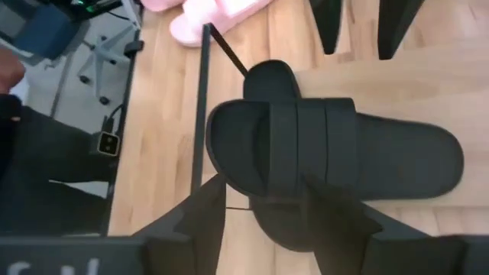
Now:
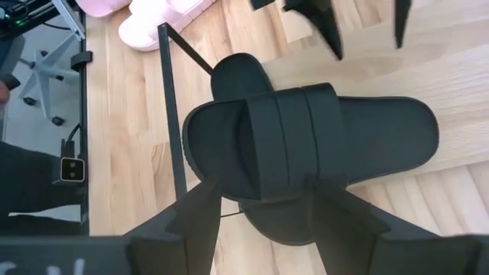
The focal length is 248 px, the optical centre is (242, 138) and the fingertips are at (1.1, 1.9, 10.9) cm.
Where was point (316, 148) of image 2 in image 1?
[327, 158]
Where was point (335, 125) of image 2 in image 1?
[348, 139]
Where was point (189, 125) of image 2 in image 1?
[214, 119]
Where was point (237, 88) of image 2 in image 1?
[266, 92]
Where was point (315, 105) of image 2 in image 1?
[332, 117]
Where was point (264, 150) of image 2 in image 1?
[277, 151]
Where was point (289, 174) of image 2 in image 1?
[298, 177]
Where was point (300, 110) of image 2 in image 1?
[318, 119]
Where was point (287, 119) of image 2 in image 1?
[303, 125]
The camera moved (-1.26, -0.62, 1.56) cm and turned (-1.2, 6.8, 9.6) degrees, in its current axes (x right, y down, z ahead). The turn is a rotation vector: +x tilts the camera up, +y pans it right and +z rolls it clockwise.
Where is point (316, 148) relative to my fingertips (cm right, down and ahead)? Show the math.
In image 1: (327, 158)
Lens distortion: small
Corrected for the turn = (327, 158) rotated by (1.2, -6.8, -9.6) degrees = (297, 141)
Shift in x = 297 - 316 = -19 px
Pixels from centre = 297 - 242 = 55 px
Depth = (focal length × move right - pixels from centre × move ahead) / shift = (248 × (-1.26) - 55 × 1.56) / (-19) = (-312.48 - 85.8) / (-19) = -398.28 / (-19) = 21.0 cm
Right of the camera = (x - centre x) × depth / focal length = (316 - 242) × 21.0 / 248 = 6.3 cm
Down from the camera = (y - centre y) × depth / focal length = (148 - 138) × 21.0 / 248 = 0.8 cm
From the fingertips = (right, down, depth) - fingertips = (6.3, 0.8, 21.0) - (1.1, 1.9, 10.9) = (5.2, -1.1, 10.1) cm
Between the fingers? no
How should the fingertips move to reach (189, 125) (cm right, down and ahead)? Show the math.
In image 1: (214, 119)
Lens distortion: small
Corrected for the turn = (214, 119) rotated by (1.2, -6.8, -9.6) degrees = (180, 121)
Shift in x = 180 - 189 = -9 px, too small to triangulate
Depth ≈ 22.6 cm
Right of the camera = (x - centre x) × depth / focal length = (189 - 242) × 22.6 / 248 = -4.8 cm
Down from the camera = (y - centre y) × depth / focal length = (125 - 138) × 22.6 / 248 = -1.2 cm
From the fingertips = (right, down, depth) - fingertips = (-4.8, -1.2, 22.6) - (1.1, 1.9, 10.9) = (-5.9, -3.1, 11.7) cm
Between the fingers? no
